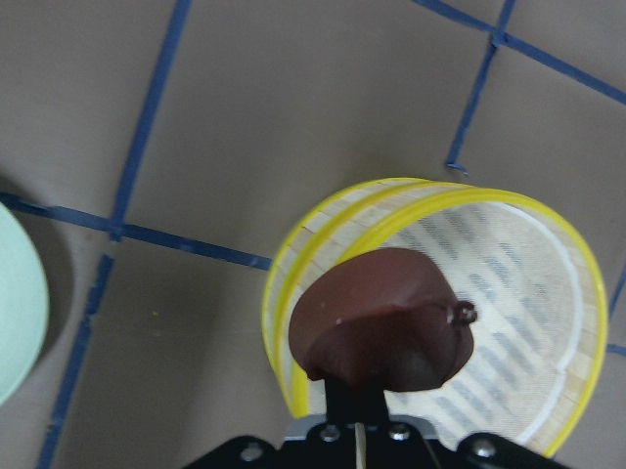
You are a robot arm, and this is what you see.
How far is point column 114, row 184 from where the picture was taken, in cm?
approx. 32.9 cm
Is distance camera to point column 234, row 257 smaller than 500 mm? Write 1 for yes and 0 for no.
1
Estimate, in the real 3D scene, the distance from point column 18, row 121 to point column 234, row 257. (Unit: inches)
approx. 6.9 in
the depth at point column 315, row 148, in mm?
approx. 364 mm
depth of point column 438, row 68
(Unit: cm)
approx. 38.1 cm
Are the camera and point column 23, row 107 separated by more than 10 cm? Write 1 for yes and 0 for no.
1
